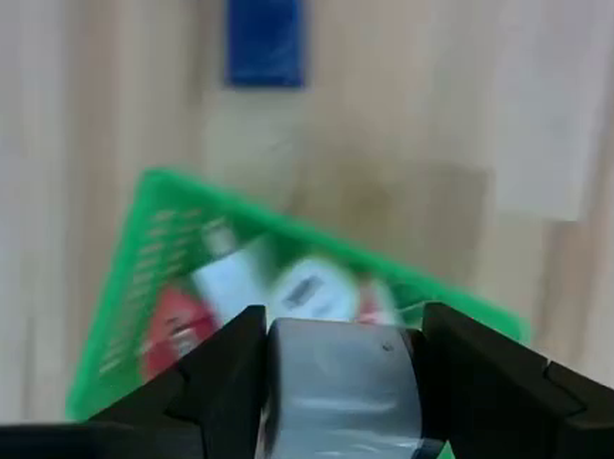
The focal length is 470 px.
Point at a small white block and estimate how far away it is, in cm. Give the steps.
Location: (338, 397)
Edge pixels: (273, 399), (420, 408)
Size in the image = √((420 − 273)² + (408 − 399)²) = 147 px
Real size ≈ 2.8 cm
Depth = focal length × real size / size in the image = 470 × 2.8 / 147 = 9.0 cm
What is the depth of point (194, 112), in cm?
21.7
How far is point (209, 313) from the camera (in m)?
0.20
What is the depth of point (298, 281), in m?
0.18
